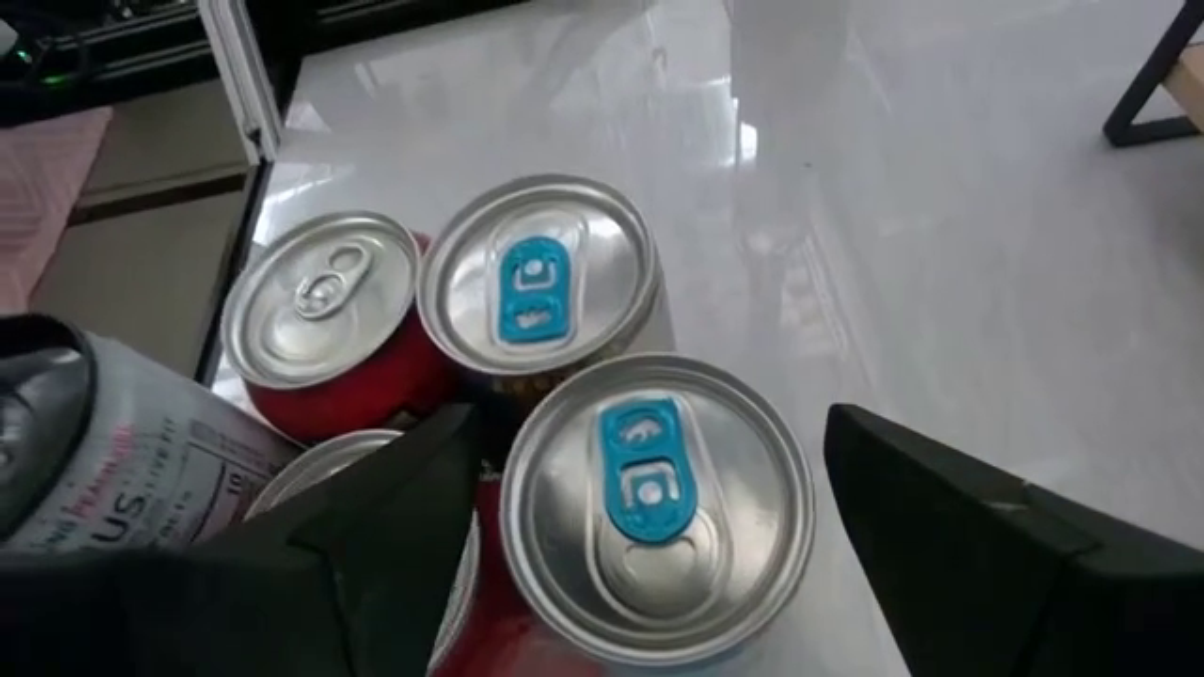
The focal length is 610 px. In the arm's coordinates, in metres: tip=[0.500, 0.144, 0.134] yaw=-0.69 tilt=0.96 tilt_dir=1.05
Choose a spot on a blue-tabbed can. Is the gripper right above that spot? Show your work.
Blue-tabbed can: pixel (651, 499)
Spot straight below the gripper: (654, 440)
Gap right in the picture ≈ -0.001 m
Gap up in the picture ≈ -0.011 m
Picture right, in the arm's axes = (cos(yaw), sin(yaw)) = (cos(-0.69), sin(-0.69)) = (0.771, -0.637)
Picture up, in the arm's axes = (-sin(yaw), cos(yaw)) = (0.637, 0.771)
Move = gap right × picture right + gap up × picture up = -0.001 × (0.771, -0.637) + (-0.011) × (0.637, 0.771) = (-0.008, -0.008) m
Goal = tip + move = (0.500, 0.144) + (-0.008, -0.008) = (0.492, 0.136) m
Distance to move = √((-0.008)² + (-0.008)²) = 0.011 m
Lined up (within 0.02 m)? 0.011 < 0.02, so yes
